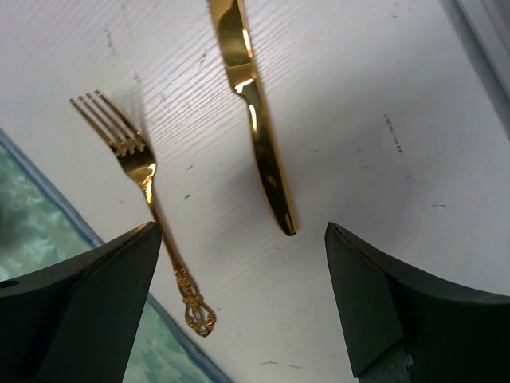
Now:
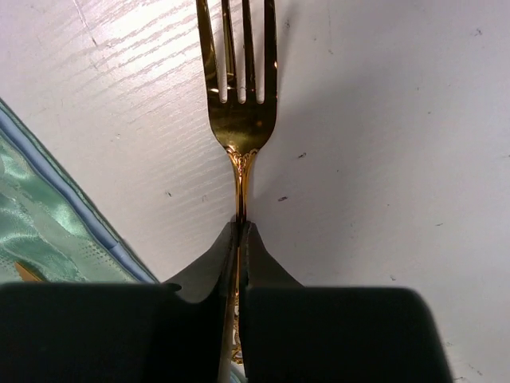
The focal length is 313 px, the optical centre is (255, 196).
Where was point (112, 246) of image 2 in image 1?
[92, 240]
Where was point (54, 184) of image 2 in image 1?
[55, 202]
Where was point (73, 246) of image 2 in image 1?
[69, 243]
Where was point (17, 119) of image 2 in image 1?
[34, 165]
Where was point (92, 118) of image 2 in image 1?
[72, 160]
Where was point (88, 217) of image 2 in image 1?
[76, 222]
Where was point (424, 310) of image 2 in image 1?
on the gripper
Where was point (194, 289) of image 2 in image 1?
on the gripper
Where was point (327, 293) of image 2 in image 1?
on the gripper
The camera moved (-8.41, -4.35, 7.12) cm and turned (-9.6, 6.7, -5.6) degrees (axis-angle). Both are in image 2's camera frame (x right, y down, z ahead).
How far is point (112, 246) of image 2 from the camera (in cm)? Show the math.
Same point in image 1: (92, 240)
Lens distortion: small
Without the rotation = (92, 240) rotated by (9.6, -6.7, 5.6) degrees = (42, 170)
Disparity in y = 170 - 246 = -76 px
Pixels from centre = 170 - 196 = -26 px
Depth = (focal length · move down - pixels from centre · move ahead) / disparity = (313 · (-4.35) - (-26) · 7.12) / (-76) = (-1361.55 - (-185.12)) / (-76) = -1176.43 / (-76) = 15.5 cm
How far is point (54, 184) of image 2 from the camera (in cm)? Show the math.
Same point in image 1: (55, 202)
Lens distortion: small
Without the rotation = (55, 202) rotated by (9.6, -6.7, 5.6) degrees = (-2, 124)
Disparity in y = 124 - 184 = -60 px
Pixels from centre = 124 - 196 = -72 px
Depth = (focal length · move down - pixels from centre · move ahead) / disparity = (313 · (-4.35) - (-72) · 7.12) / (-60) = (-1361.55 - (-512.64)) / (-60) = -848.91 / (-60) = 14.1 cm
